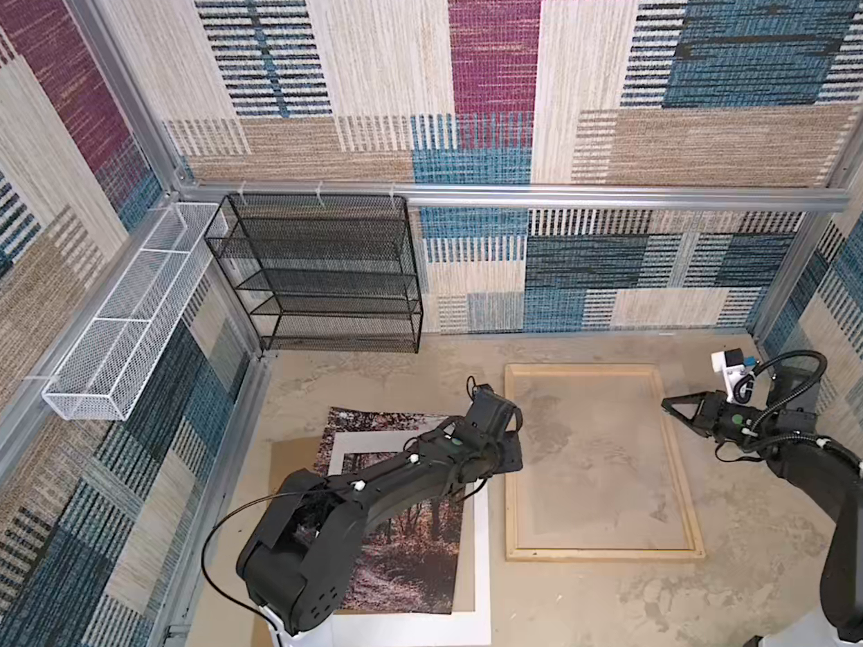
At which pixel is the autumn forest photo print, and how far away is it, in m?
(418, 573), 0.884 m
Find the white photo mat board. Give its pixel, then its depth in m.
(468, 623), 0.834 m
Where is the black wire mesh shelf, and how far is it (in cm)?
(315, 272), 112.7 cm
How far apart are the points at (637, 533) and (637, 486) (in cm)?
9.7
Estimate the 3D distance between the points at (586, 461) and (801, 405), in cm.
40.4
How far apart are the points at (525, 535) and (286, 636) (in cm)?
47.6
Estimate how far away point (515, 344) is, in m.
1.223
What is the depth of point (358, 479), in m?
0.549
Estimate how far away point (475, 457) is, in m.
0.704
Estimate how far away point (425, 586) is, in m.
0.865
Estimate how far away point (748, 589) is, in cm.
86.6
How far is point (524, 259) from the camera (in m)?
1.125
